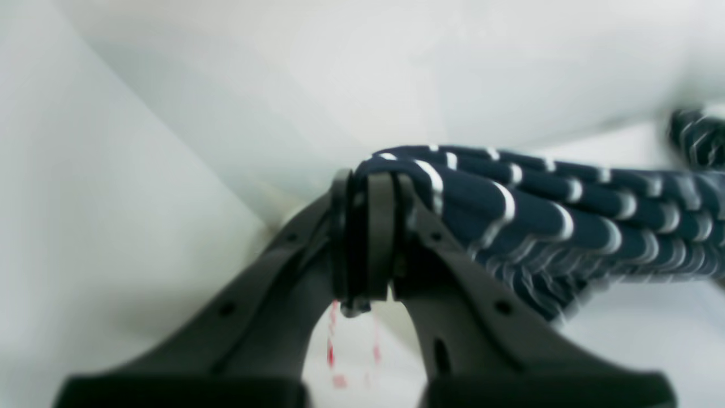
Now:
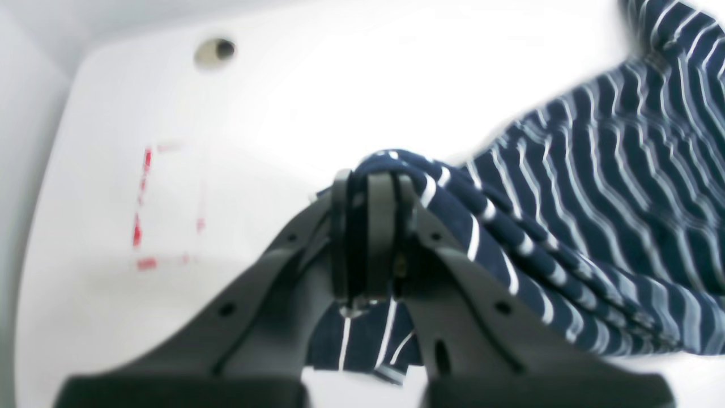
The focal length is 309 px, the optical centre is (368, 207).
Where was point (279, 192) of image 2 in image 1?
hidden
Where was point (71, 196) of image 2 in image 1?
hidden
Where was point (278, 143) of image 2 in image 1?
hidden
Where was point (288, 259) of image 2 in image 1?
on the gripper
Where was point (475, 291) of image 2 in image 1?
on the gripper
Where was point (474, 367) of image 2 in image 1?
on the gripper
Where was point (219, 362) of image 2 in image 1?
on the gripper
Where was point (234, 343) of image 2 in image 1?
on the gripper
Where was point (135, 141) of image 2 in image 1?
hidden
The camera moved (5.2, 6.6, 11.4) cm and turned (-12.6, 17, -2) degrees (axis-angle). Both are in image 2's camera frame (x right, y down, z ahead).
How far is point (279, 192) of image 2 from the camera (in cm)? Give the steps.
Same point in image 1: hidden, so can't triangulate
Estimated depth: about 37.3 cm
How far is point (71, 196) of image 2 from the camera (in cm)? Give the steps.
Same point in image 1: hidden, so can't triangulate
Estimated depth: about 41.8 cm
